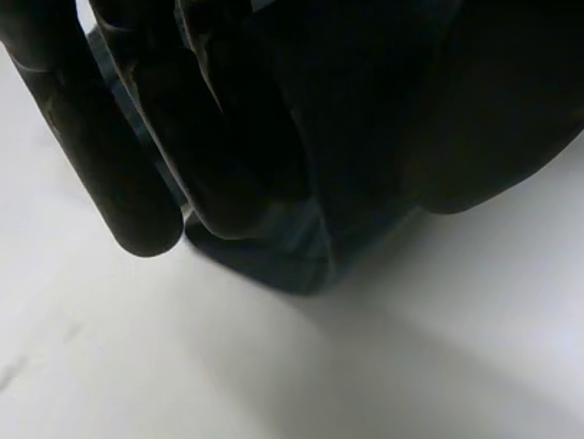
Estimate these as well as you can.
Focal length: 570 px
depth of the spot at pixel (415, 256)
25.7 centimeters.
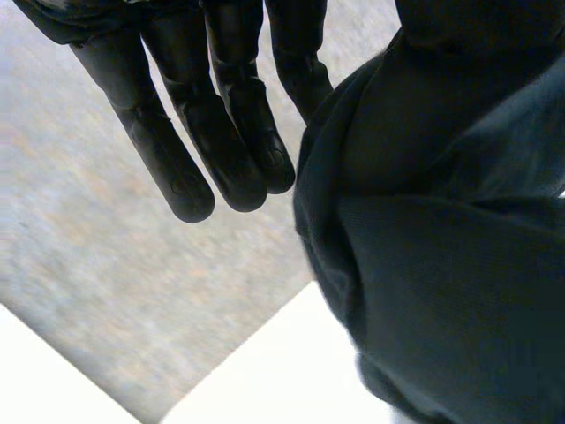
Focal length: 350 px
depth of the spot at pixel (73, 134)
63.1 centimeters.
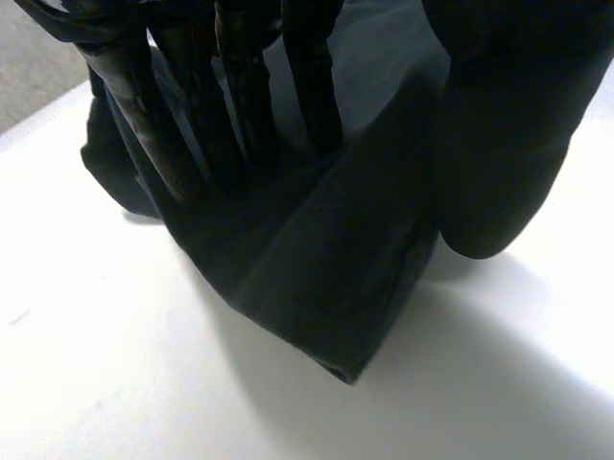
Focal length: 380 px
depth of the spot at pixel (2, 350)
18.3 centimeters.
